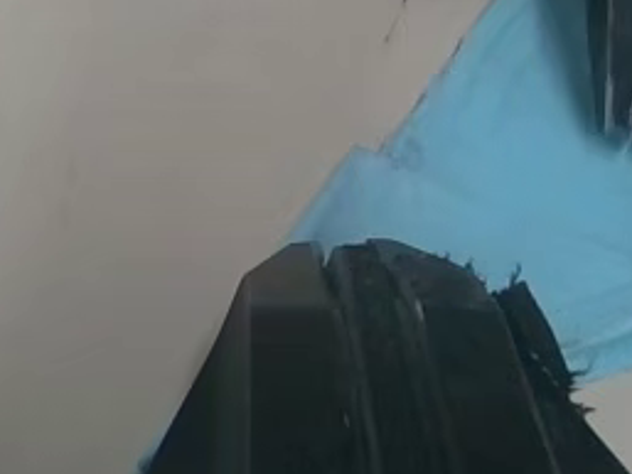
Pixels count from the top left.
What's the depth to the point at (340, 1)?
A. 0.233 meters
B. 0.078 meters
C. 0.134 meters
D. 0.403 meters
C. 0.134 meters
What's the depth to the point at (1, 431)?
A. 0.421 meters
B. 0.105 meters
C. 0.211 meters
B. 0.105 meters
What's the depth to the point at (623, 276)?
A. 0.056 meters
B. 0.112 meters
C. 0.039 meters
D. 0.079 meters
B. 0.112 meters
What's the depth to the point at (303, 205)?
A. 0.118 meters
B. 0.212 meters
A. 0.118 meters
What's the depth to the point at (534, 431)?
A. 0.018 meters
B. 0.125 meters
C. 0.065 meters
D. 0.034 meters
C. 0.065 meters
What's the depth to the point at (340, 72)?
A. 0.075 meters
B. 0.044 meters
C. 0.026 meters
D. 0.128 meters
D. 0.128 meters
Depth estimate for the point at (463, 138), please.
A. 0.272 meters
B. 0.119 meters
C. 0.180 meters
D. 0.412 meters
B. 0.119 meters
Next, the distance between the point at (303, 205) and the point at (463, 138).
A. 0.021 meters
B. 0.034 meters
A. 0.021 meters
